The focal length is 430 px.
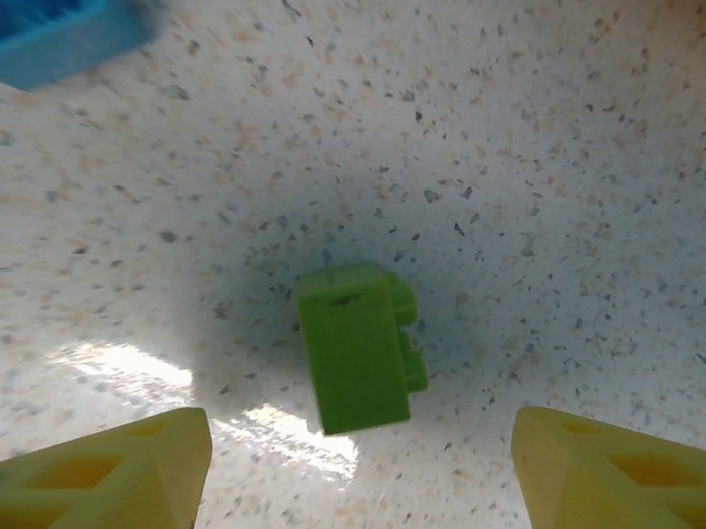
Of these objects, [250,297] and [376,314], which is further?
[250,297]

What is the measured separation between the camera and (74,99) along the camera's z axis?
0.353ft

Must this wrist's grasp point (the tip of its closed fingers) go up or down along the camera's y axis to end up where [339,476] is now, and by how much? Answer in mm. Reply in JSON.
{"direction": "down", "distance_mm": 26}

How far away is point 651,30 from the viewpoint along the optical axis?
114mm

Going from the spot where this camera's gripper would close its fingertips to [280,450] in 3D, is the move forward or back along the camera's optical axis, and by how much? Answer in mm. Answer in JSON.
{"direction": "forward", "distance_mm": 30}

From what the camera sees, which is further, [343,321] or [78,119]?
[78,119]

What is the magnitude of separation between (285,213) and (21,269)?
71mm

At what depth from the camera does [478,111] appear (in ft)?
0.375

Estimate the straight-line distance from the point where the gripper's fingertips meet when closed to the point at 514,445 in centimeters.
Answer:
3.4

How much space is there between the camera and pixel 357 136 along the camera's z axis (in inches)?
4.46

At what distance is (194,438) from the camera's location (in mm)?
85

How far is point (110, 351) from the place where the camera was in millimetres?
117

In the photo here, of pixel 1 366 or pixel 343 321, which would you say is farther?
pixel 1 366

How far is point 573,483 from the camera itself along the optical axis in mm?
69

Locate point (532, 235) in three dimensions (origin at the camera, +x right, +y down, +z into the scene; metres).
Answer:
(0.049, -0.009, 0.120)

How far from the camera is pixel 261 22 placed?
10.8cm

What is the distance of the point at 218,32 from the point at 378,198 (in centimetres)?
5.8

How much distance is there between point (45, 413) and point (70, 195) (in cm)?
6.0

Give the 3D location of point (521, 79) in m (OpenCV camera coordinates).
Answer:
(0.044, -0.050, 0.114)

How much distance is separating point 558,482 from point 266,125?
0.333ft

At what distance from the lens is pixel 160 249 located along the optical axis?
11.4cm

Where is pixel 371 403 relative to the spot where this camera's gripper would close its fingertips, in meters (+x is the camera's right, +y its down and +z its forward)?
(0.002, -0.006, -0.003)

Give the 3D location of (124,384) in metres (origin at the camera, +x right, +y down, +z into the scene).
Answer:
(-0.064, 0.032, 0.118)

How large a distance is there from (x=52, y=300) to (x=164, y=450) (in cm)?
6.7

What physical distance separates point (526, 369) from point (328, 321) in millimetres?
70
